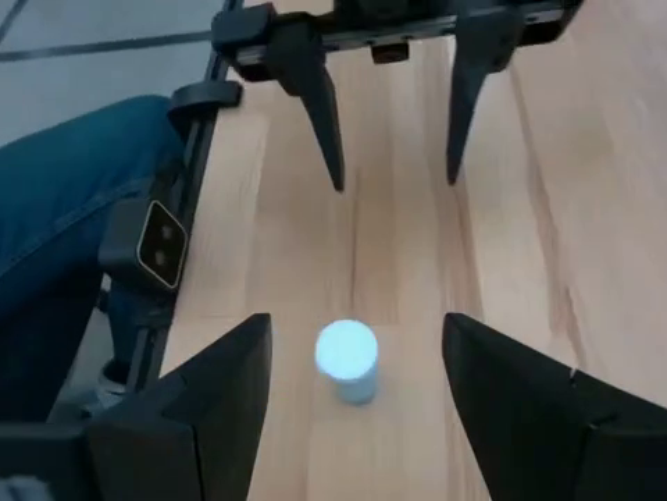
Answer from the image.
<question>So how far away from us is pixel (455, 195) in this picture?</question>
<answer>roughly 29.3cm</answer>
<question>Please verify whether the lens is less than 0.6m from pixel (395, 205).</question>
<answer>yes</answer>
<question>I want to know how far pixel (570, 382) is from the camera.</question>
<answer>roughly 7.1cm</answer>
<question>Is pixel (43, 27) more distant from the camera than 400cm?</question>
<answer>no</answer>
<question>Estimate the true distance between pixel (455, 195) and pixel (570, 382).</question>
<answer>roughly 23.2cm</answer>
